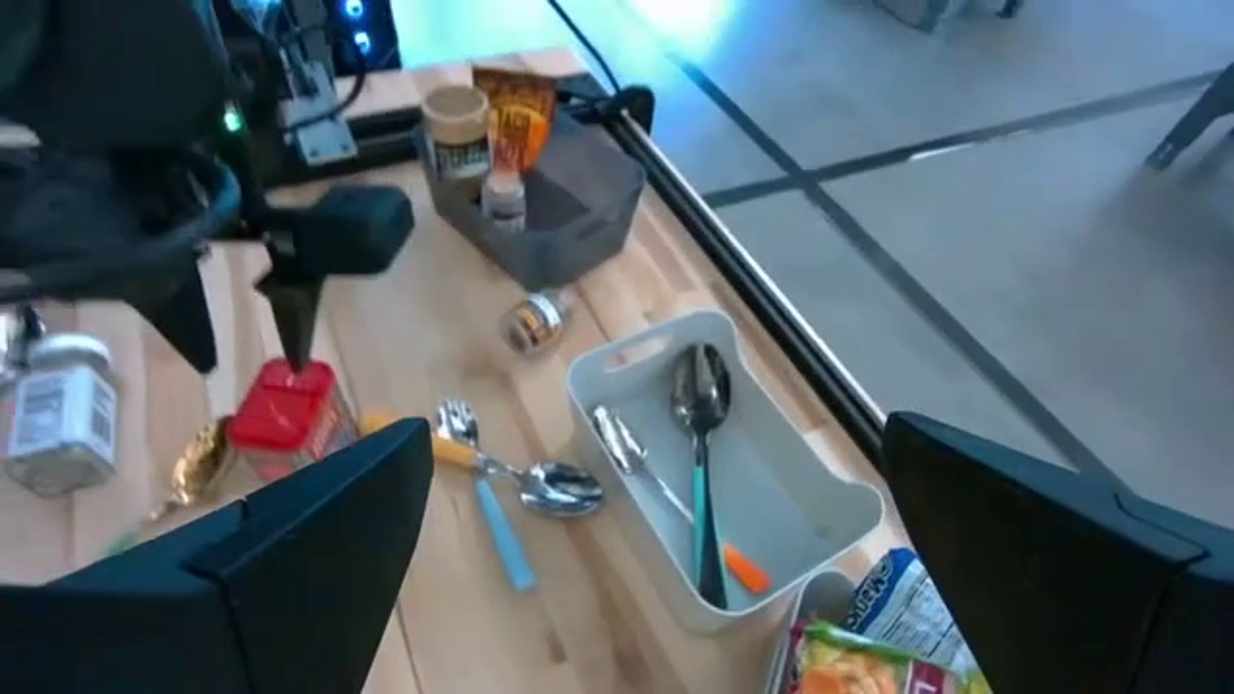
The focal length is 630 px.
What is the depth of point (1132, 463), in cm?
153.0
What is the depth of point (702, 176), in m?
2.084
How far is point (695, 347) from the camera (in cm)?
48.0
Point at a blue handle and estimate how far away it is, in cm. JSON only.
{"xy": [508, 540], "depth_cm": 42.1}
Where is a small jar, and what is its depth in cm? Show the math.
Position in the image: (58, 396)
Opposite edges: (59, 334), (59, 494)
Apparent size = 494 - 334 = 160 px
Real size ≈ 11.5 cm
Depth = focal length · real size / apparent size = 630 · 11.5 / 160 = 45.3 cm
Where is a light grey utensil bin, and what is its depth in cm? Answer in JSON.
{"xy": [795, 513], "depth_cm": 45.6}
